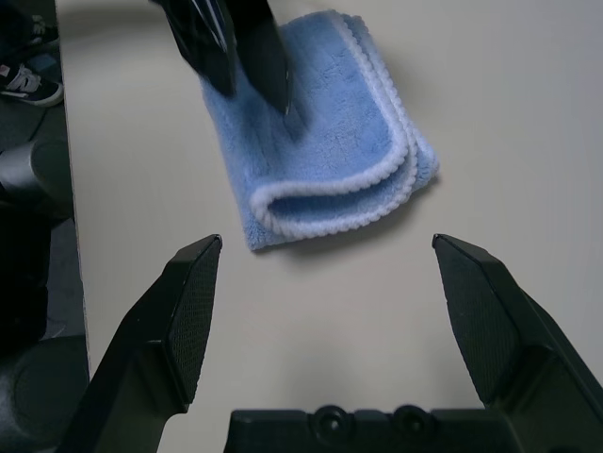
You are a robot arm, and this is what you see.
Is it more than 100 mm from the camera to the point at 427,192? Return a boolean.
True
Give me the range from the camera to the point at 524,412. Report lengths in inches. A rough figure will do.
3 in.
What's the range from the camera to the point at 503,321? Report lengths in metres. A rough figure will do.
0.08 m.
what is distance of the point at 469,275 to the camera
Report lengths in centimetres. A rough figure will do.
10 cm.
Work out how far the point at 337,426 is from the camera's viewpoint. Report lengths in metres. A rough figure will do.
0.06 m.
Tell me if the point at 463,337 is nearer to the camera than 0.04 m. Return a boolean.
False
